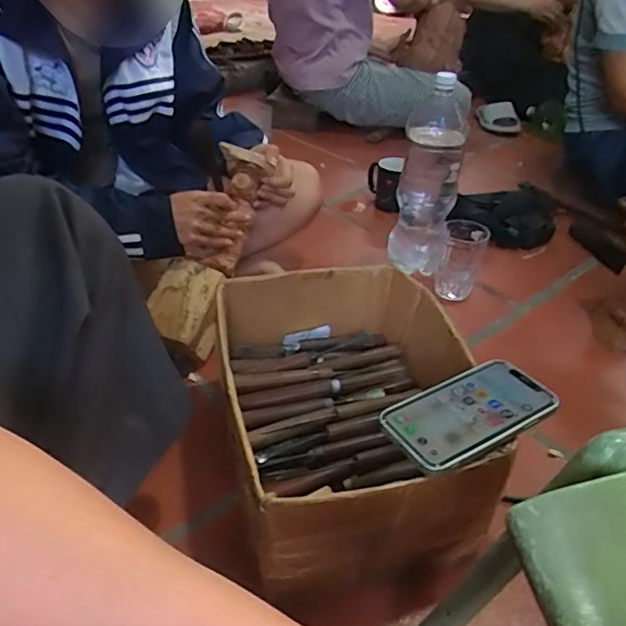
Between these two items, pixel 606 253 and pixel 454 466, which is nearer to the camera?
pixel 454 466

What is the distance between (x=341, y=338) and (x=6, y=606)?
0.55 meters

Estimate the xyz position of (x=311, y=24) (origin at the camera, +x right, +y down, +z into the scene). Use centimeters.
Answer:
(-0.3, -80.2, 152.5)

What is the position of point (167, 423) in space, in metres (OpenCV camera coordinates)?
(-0.124, 0.095, 0.469)

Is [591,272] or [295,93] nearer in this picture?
[591,272]

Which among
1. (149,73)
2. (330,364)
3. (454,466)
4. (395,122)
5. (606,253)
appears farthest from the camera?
(395,122)

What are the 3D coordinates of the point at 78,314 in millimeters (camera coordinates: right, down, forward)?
(-145, 1, 339)

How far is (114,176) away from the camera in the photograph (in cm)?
87.4

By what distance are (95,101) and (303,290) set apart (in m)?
0.44

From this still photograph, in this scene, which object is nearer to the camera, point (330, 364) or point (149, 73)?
point (330, 364)

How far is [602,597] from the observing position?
0.25 metres

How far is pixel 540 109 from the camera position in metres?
1.69

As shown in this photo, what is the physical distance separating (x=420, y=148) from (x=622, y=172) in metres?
0.65

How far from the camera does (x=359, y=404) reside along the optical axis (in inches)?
24.67

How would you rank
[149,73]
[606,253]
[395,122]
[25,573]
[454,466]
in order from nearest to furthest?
[25,573], [454,466], [149,73], [606,253], [395,122]

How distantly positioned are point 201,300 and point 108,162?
0.31m

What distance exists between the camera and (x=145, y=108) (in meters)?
0.85

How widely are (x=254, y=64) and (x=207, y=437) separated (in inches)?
68.90

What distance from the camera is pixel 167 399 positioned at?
470mm

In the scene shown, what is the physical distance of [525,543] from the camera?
0.905ft

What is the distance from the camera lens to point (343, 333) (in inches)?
28.58

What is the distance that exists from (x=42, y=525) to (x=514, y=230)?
1.05 metres

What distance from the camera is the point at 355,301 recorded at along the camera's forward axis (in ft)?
2.33
